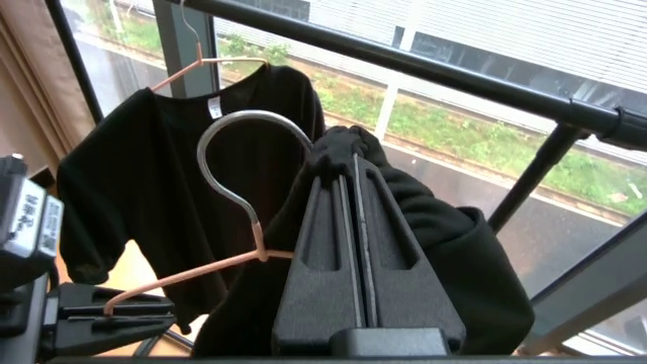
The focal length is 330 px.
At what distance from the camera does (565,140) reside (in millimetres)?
272

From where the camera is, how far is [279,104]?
19.76 inches

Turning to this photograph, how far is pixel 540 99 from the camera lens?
0.263m

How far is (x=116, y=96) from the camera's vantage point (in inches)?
34.85

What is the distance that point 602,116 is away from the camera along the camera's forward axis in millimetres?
245
